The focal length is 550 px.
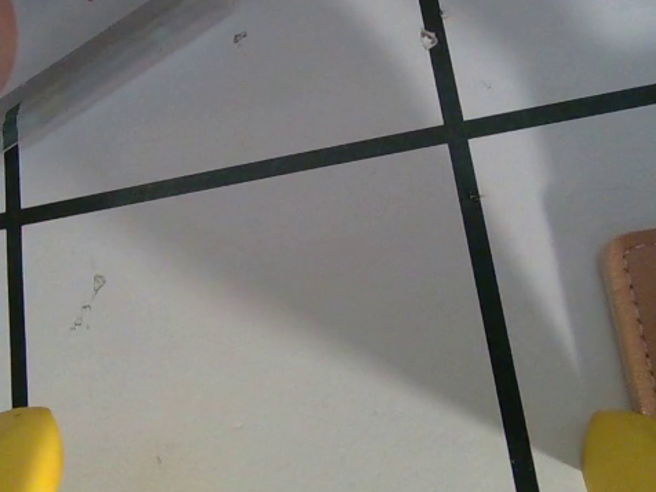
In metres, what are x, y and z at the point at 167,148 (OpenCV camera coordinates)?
(-0.035, -0.021, 0.118)

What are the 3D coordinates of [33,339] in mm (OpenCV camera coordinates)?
(-64, 20, 116)

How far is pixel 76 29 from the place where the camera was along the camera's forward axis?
11.3 cm

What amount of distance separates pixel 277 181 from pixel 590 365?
69 millimetres

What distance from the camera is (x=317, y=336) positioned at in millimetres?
107

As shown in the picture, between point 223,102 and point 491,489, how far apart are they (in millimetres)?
93

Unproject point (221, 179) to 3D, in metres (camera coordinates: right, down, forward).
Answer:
(-0.023, -0.014, 0.115)

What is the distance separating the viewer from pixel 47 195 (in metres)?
0.121

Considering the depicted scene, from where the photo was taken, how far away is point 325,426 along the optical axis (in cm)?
10.4

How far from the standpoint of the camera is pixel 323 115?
11.4cm

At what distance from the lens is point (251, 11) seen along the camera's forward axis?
0.394 ft

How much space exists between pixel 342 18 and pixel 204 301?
0.067 m

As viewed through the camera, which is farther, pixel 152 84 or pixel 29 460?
pixel 152 84

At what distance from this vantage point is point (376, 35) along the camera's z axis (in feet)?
0.376

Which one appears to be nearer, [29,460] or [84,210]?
[29,460]

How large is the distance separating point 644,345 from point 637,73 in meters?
0.051

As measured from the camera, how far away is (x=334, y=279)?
10.8cm

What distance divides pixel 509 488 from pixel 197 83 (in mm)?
102

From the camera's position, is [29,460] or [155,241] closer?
[29,460]

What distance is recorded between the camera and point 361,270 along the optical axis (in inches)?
4.24

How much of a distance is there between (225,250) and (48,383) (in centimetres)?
4.8
